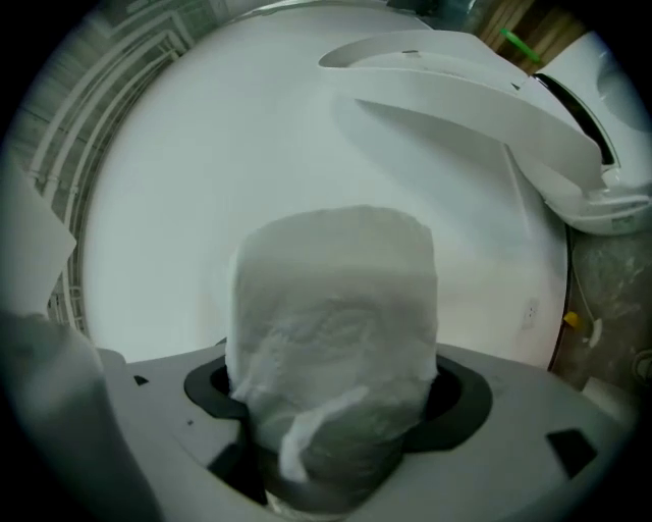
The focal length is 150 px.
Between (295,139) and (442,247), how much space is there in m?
0.320

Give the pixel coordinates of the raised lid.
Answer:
(479,103)

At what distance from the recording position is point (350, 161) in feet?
0.756

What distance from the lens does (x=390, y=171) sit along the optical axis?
228 mm

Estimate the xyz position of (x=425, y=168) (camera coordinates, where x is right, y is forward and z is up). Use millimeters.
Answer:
(175, 227, 172)

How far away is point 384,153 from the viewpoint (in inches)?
9.03

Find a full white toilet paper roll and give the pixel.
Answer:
[331,327]

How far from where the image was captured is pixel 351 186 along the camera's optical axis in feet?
0.752

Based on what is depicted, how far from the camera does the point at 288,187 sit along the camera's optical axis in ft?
0.749

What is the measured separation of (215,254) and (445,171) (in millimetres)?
443

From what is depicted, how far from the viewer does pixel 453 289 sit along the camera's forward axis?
8.74 inches

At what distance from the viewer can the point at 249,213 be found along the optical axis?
8.91 inches

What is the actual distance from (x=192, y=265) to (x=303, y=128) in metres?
0.323

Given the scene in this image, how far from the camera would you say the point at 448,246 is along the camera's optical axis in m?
0.223

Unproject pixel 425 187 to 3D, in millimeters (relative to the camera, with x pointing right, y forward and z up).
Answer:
(168, 227, 133)

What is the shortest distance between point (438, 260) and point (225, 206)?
1.214ft
